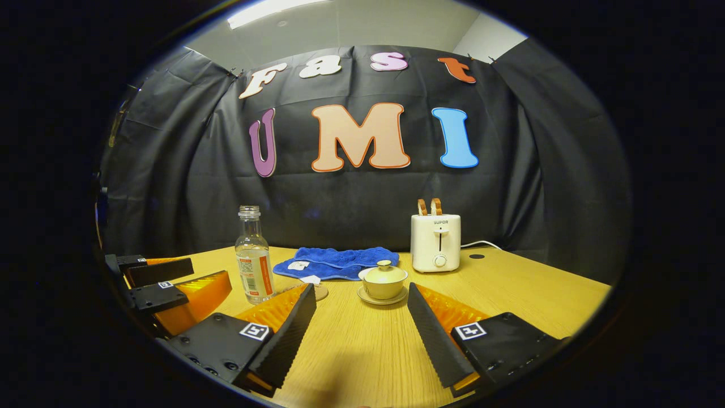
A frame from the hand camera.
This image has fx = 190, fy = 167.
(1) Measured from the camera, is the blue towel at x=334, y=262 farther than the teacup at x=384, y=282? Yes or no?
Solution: yes
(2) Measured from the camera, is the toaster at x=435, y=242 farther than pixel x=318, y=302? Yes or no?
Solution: yes
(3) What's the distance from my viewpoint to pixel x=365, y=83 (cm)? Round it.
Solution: Estimated at 65 centimetres.
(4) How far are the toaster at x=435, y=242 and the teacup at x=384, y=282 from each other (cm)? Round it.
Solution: Roughly 21 centimetres.
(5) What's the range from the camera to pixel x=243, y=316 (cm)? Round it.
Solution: I'd estimate 8 centimetres.
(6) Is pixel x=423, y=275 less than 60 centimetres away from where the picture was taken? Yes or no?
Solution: yes
